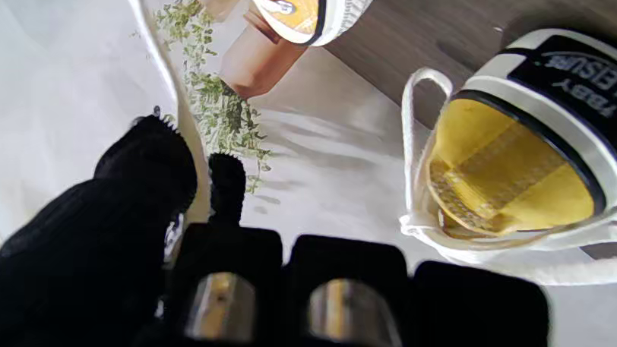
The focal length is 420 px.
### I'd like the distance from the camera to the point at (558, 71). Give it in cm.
Roughly 13.8 cm.

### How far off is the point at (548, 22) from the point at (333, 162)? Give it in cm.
Roughly 31.9 cm.

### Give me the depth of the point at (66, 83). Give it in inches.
Roughly 22.0 in.

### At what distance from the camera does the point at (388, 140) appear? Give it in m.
Roughly 0.447 m.

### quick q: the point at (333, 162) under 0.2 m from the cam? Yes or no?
No.

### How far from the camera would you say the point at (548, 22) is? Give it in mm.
Roughly 150 mm.

